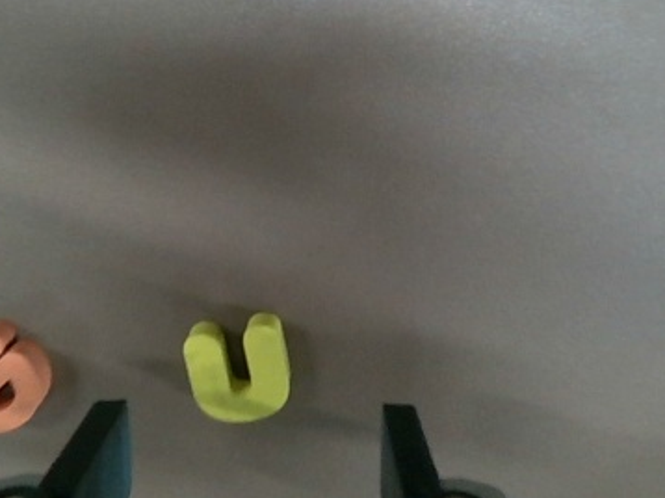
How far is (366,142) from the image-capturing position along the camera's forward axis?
0.537 feet

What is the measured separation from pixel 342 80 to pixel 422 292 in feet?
0.178

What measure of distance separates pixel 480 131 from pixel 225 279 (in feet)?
0.227

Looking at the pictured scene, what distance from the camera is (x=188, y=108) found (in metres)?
0.161

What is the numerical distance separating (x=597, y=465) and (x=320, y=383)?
0.074 meters

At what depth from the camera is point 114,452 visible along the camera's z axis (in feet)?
0.495

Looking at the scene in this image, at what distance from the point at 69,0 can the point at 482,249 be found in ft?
0.361

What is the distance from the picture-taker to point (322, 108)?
0.528 ft

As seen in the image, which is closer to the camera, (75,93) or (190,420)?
(75,93)

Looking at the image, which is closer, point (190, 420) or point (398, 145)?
point (398, 145)

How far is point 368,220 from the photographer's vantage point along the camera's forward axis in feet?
0.556

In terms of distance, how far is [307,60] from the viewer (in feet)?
0.517

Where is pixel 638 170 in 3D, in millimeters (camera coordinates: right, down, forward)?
(70, -18, 166)

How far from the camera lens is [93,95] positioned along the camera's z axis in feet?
0.523

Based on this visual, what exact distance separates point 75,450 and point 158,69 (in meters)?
0.081

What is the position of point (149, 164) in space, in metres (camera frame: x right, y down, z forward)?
(-0.043, -0.020, 0.165)

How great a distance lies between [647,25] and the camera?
0.156m

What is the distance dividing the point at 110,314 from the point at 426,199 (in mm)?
82

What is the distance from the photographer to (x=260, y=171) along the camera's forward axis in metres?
0.166

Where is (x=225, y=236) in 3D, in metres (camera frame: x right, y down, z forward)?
(-0.025, -0.003, 0.171)
